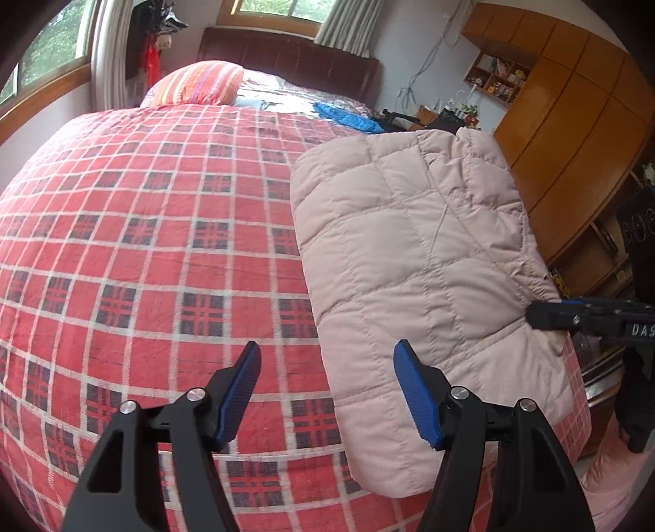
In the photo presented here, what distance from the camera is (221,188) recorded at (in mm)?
323

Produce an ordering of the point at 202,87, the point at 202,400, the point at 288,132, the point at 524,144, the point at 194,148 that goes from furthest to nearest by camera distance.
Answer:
the point at 524,144 > the point at 202,87 > the point at 288,132 > the point at 194,148 > the point at 202,400

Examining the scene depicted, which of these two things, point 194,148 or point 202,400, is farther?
point 194,148

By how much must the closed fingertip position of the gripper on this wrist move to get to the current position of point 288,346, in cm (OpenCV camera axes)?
(-3.5, 2.7, 9.5)

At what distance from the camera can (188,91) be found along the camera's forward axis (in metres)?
0.850

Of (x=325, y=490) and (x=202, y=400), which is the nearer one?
(x=202, y=400)

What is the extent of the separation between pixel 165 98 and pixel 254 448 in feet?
4.727

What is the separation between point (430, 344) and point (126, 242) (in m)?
0.333

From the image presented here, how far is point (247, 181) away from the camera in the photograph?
0.346 metres

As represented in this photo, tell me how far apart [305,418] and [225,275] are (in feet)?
0.526

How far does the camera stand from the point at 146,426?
0.056m

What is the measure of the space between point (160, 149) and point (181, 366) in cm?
39.4

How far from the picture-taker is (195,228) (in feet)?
0.896

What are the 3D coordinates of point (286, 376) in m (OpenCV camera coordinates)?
(-0.035, 0.085, 0.209)

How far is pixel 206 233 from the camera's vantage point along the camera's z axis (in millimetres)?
272

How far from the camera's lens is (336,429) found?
0.639 feet

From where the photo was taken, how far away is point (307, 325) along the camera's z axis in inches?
9.63

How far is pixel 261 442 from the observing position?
0.554 feet

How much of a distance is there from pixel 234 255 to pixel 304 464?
0.723 feet

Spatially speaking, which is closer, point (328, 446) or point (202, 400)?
point (202, 400)

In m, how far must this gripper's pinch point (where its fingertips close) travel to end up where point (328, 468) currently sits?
0.132

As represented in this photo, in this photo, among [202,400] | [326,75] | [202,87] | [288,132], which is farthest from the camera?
[326,75]

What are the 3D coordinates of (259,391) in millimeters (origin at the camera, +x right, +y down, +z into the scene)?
(-57, 95, 193)

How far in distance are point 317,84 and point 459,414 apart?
9.033ft

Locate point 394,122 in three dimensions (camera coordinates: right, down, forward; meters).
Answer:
(0.700, -1.613, 2.183)

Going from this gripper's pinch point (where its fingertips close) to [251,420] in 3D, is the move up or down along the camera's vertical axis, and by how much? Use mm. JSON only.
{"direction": "down", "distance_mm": 81}

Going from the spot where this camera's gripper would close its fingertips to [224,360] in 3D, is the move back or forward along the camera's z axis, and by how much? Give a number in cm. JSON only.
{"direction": "forward", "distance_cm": 7.0}
